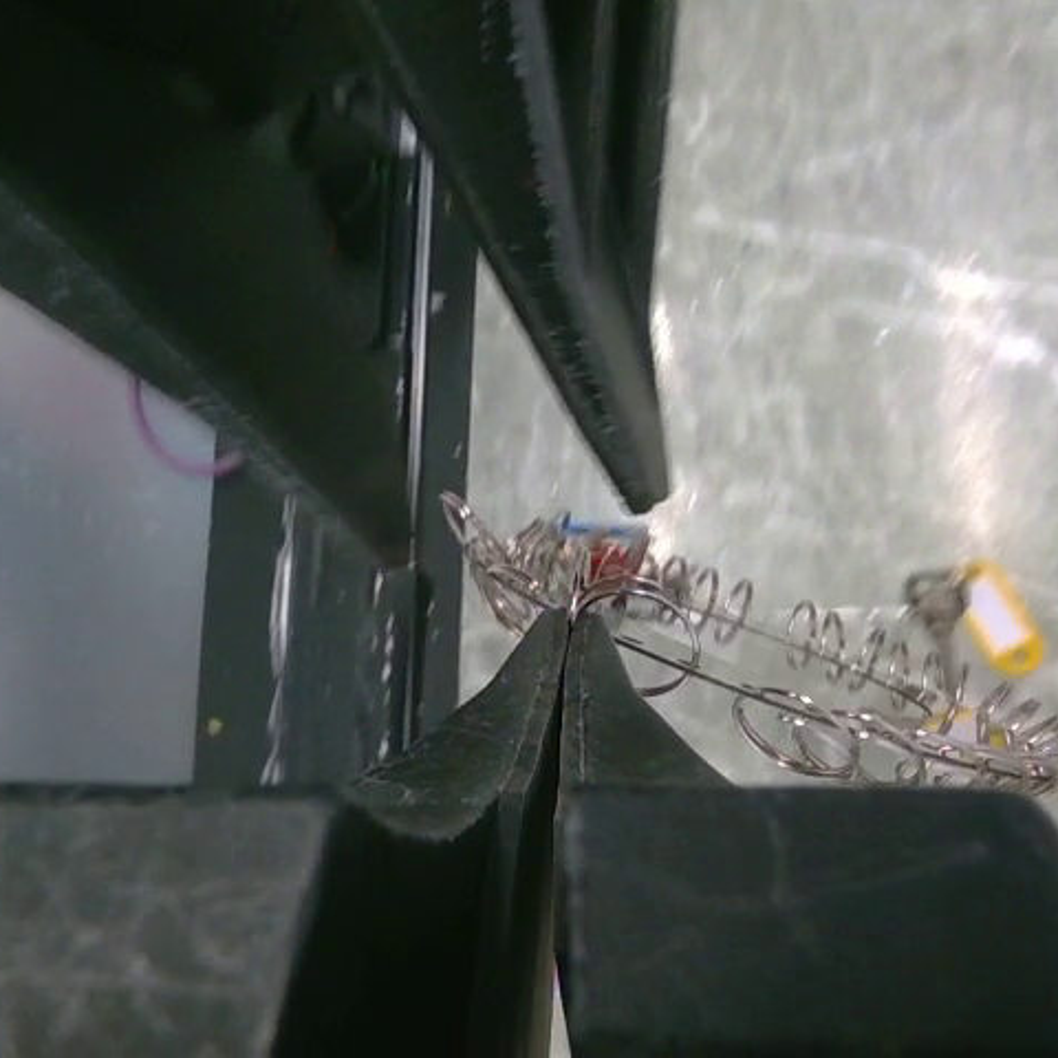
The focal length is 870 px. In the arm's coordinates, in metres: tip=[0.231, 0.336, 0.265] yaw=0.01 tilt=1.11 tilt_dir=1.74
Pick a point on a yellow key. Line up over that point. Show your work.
Yellow key: pixel (997, 618)
Going straight down, the gripper lands at: (755, 679)
Error right in the image ≈ 0.100 m
Error up in the image ≈ 0.024 m
Image right, in the arm's axes = (cos(yaw), sin(yaw)) = (cos(0.01), sin(0.01)) = (1.000, 0.010)
Image up, in the arm's axes = (-sin(yaw), cos(yaw)) = (-0.010, 1.000)
Move = error right * image right + error up * image up = 0.100 * (1.000, 0.010) + 0.024 * (-0.010, 1.000) = (0.100, 0.025) m
New position = tip + move = (0.231, 0.336) + (0.100, 0.025) = (0.331, 0.361) m
Length of the move = sqrt(0.100^2 + 0.025^2) = 0.103 m
Lined up before the move (within 0.02 m)? 0.103 >= 0.02, so no
